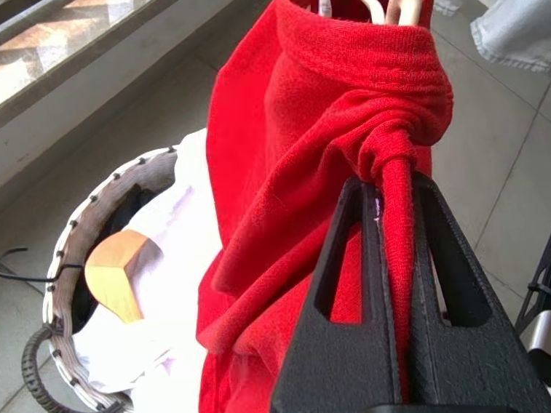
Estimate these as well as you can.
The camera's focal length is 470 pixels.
Depth reading at the spot at [147, 201] (cm)? Format: JSON
Answer:
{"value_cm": 72.5}
Tell me the distance from the camera to the spot at [150, 272]. (in cm) Format: JSON
Answer:
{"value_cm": 65.7}
I'm trying to tell which is farther from the camera, the spot at [129, 403] or the spot at [129, 214]. Format: JSON
Answer:
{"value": "spot at [129, 214]"}
How far into the scene is the spot at [175, 199], counting from the camera (cm)? Format: JSON
Answer:
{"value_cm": 66.9}
